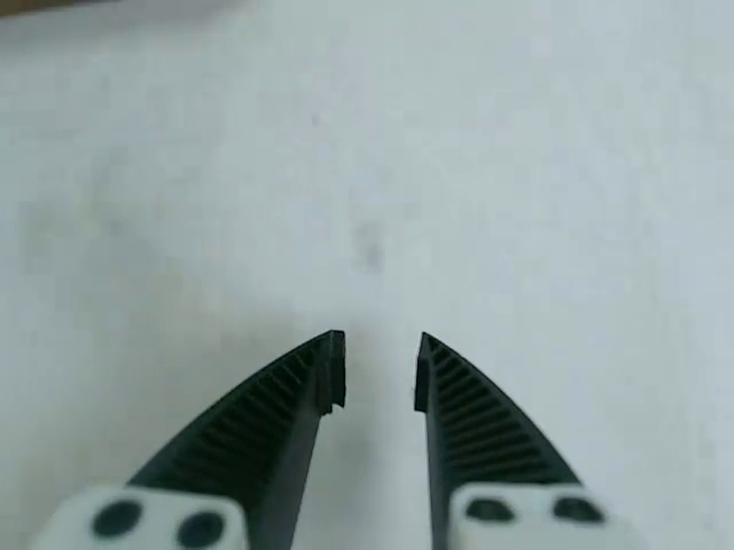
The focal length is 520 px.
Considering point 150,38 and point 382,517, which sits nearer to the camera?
point 382,517

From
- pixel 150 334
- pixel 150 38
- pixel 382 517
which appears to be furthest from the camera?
pixel 150 38

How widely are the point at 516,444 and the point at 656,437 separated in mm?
72

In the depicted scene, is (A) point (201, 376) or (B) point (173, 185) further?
(B) point (173, 185)

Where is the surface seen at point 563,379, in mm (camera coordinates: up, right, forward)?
(-30, 53, 149)

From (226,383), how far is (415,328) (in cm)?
6.0

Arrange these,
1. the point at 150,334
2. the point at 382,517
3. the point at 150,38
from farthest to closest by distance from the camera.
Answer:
the point at 150,38 → the point at 150,334 → the point at 382,517

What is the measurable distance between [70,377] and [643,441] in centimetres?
17.2

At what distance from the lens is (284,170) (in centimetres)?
17.8

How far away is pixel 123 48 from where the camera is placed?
0.660ft

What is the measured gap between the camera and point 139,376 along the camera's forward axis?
0.531 ft

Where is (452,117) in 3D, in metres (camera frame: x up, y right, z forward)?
(0.054, 0.026, 0.177)

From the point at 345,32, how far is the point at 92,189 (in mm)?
108

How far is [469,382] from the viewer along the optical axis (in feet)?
0.37

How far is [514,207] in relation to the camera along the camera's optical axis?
0.542 feet

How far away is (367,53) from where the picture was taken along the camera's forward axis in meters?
0.19

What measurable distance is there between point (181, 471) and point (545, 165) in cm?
13.8

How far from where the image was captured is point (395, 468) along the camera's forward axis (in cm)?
14.7

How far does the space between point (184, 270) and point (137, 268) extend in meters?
0.02

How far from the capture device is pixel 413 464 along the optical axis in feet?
0.48

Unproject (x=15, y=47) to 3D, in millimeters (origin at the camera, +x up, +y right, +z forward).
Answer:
(93, -147, 208)

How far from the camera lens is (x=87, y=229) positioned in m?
0.18
